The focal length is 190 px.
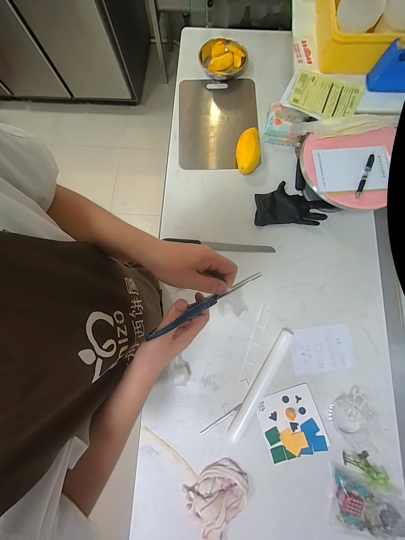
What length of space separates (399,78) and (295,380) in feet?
2.922

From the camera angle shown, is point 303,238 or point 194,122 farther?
point 194,122

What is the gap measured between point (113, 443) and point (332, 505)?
65.9cm

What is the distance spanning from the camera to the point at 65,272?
0.708ft

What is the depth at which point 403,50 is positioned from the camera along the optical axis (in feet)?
1.605

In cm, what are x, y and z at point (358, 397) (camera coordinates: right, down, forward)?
(43.2, 35.2, 53.8)

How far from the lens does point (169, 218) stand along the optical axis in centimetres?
65.9

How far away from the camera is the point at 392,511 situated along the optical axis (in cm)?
49.2

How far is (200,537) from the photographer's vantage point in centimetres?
50.4

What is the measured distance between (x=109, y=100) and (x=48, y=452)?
8.249 ft

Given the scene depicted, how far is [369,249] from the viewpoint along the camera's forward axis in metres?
0.643

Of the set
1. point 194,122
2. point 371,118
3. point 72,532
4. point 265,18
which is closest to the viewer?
point 72,532

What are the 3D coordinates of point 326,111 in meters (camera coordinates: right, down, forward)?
(0.351, -0.450, 0.551)

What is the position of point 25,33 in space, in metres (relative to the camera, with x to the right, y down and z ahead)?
(-1.276, -1.708, 1.404)

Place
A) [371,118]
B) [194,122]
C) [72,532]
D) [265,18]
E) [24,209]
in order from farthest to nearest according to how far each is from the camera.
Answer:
[265,18], [194,122], [371,118], [72,532], [24,209]

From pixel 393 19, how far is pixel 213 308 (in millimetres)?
885

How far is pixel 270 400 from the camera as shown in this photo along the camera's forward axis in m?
0.568

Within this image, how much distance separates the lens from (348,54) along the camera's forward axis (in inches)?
21.05

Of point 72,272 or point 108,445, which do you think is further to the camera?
point 108,445

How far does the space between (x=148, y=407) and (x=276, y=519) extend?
0.442 meters

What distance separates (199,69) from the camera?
2.501 ft

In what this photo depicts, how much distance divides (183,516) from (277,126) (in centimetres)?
117.8

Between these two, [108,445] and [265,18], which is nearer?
[108,445]
